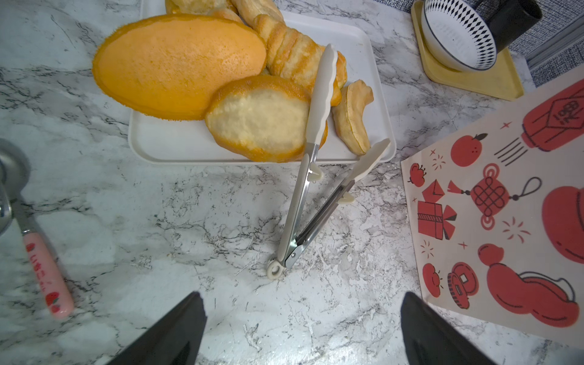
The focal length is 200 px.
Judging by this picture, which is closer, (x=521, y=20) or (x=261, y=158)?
(x=261, y=158)

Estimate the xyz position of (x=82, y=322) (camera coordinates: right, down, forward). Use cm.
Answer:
(-20.7, 12.2, 19.5)

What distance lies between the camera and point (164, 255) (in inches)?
8.92

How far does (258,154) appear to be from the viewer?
23.4 centimetres

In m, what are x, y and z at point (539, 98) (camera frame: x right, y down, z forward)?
(0.218, -0.075, 0.185)

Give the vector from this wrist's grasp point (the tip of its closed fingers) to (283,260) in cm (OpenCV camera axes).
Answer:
(-1.8, 3.0, 14.1)

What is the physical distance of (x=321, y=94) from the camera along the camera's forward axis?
0.698 ft

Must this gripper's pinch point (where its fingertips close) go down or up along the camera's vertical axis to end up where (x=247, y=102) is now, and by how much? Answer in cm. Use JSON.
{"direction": "up", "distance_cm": 13.2}

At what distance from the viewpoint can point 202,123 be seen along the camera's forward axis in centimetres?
27.5

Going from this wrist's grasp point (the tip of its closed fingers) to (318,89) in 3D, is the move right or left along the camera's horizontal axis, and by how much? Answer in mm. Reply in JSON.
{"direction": "right", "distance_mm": 21}

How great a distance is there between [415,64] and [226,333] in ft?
1.83

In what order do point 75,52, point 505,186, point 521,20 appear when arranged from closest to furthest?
point 505,186 < point 75,52 < point 521,20

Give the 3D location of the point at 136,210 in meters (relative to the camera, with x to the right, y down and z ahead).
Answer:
(-0.184, 0.026, 0.230)

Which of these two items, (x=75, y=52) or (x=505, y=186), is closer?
(x=505, y=186)

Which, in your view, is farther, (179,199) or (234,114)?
(179,199)

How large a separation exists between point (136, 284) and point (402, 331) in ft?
0.83

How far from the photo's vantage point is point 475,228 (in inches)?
8.99

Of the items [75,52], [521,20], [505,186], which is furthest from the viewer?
[521,20]

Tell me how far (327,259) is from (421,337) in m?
0.21

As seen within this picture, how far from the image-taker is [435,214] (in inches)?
11.16

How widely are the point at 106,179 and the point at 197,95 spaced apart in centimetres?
13.6

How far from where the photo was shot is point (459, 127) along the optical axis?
0.42 metres

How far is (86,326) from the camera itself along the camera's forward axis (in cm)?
19.5

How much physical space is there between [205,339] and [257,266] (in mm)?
85

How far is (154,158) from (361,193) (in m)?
0.29

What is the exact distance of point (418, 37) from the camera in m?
0.45

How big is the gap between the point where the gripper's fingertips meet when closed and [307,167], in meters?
0.15
